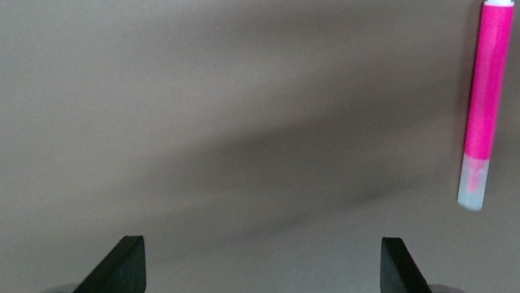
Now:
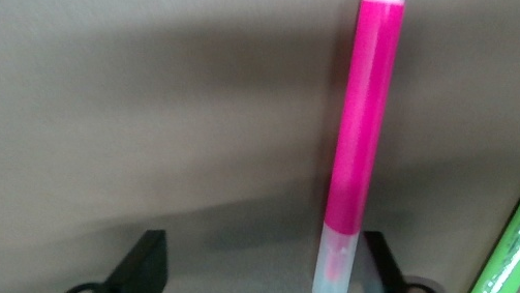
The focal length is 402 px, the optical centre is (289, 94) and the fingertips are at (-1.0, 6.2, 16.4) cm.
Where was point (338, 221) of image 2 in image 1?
[475, 151]
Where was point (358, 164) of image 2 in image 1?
[487, 114]
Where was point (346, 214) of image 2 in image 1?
[481, 146]
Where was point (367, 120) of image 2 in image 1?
[491, 88]
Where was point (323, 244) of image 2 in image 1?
[465, 169]
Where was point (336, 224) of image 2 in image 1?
[474, 153]
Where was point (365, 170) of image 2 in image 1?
[493, 117]
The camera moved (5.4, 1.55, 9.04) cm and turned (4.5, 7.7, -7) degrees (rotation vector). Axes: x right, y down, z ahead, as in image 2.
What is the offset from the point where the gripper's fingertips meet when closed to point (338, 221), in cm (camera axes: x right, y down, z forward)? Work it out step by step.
Match in image 1: (475, 151)
Lens distortion: small
With the camera's turn undone = (475, 151) rotated by (-4.5, -7.7, 7) degrees = (406, 198)
Parallax in x = 406 − 338 = 68 px
Pixels from centre = 406 − 289 = 117 px
Depth = (focal length × move right − pixels from centre × move ahead) / parallax = (402 × 5.4 − 117 × 9.04) / 68 = (2170.8 − 1057.68) / 68 = 1113.12 / 68 = 16.4 cm
Right of the camera = (x − centre x) × depth / focal length = (338 − 289) × 16.4 / 402 = 2.0 cm
Down from the camera = (y − centre y) × depth / focal length = (221 − 94) × 16.4 / 402 = 5.2 cm
From the fingertips = (right, down, depth) − fingertips = (2.0, 5.2, 16.4) − (-1.0, 6.2, 16.4) = (3.0, -1.0, 0.0) cm
Between the fingers? maybe
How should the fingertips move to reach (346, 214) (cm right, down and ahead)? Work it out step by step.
Match in image 1: (481, 146)
Lens distortion: small
With the camera's turn undone = (481, 146) rotated by (-4.5, -7.7, 7) degrees = (412, 194)
Parallax in x = 412 − 346 = 66 px
Pixels from centre = 412 − 289 = 123 px
Depth = (focal length × move right − pixels from centre × move ahead) / parallax = (402 × 5.4 − 123 × 9.04) / 66 = (2170.8 − 1111.92) / 66 = 1058.88 / 66 = 16.0 cm
Right of the camera = (x − centre x) × depth / focal length = (346 − 289) × 16.0 / 402 = 2.3 cm
Down from the camera = (y − centre y) × depth / focal length = (214 − 94) × 16.0 / 402 = 4.8 cm
From the fingertips = (right, down, depth) − fingertips = (2.3, 4.8, 16.0) − (-1.0, 6.2, 16.4) = (3.3, -1.4, -0.4) cm
Between the fingers? maybe
